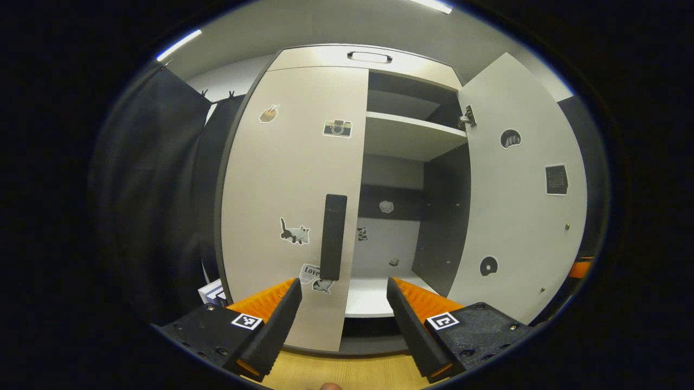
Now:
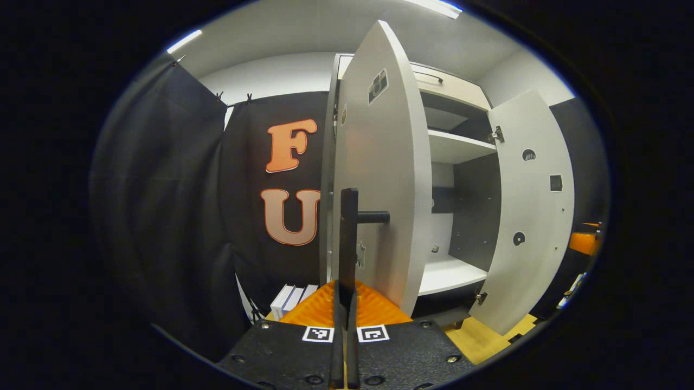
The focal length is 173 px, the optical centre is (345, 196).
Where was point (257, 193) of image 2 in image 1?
hidden
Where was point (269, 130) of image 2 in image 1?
hidden
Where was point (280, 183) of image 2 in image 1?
hidden
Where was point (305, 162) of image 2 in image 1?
hidden
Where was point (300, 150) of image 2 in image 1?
hidden
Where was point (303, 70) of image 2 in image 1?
hidden
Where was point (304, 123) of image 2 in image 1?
hidden
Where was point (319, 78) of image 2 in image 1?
hidden
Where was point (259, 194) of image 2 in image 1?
hidden
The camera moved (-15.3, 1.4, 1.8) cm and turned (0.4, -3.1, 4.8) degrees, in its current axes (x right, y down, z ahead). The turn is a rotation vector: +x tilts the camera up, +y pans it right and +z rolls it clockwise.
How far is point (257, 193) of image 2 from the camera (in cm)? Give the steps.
In image 1: hidden, so can't triangulate
Depth by eye ≈ 67.7 cm
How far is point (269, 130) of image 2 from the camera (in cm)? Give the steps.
In image 1: hidden, so can't triangulate
Depth by eye ≈ 69.0 cm
